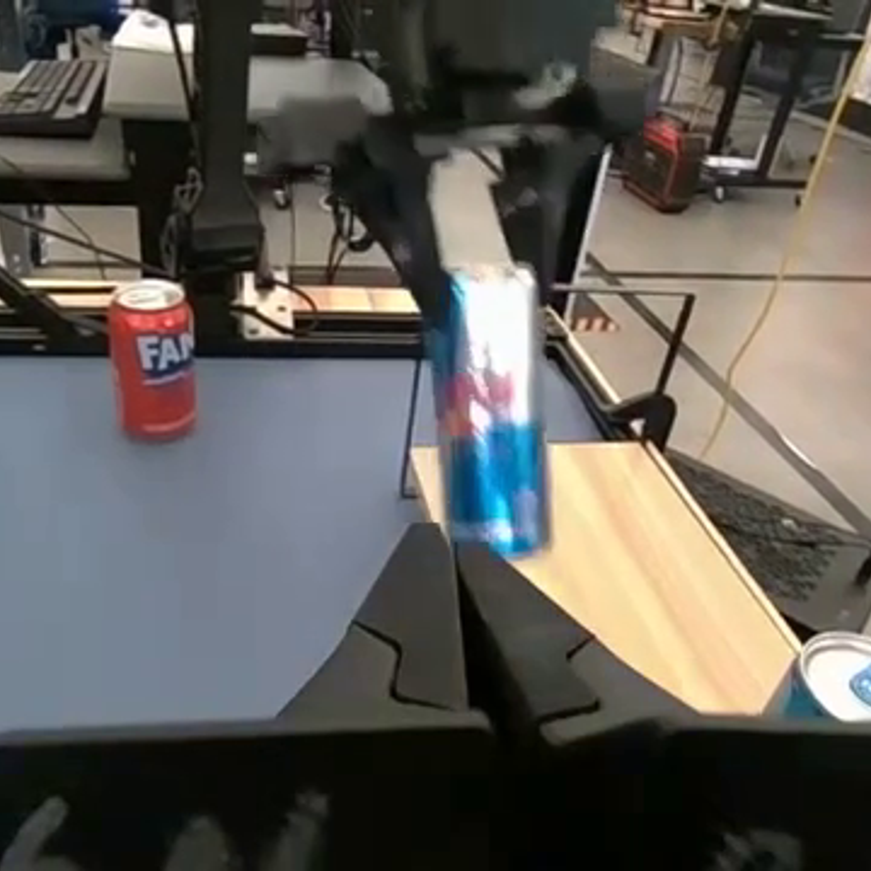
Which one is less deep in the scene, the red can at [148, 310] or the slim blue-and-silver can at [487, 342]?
slim blue-and-silver can
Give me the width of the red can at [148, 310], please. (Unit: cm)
6.3
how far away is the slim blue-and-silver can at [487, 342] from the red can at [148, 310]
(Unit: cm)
34.0
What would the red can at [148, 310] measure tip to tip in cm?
12.9
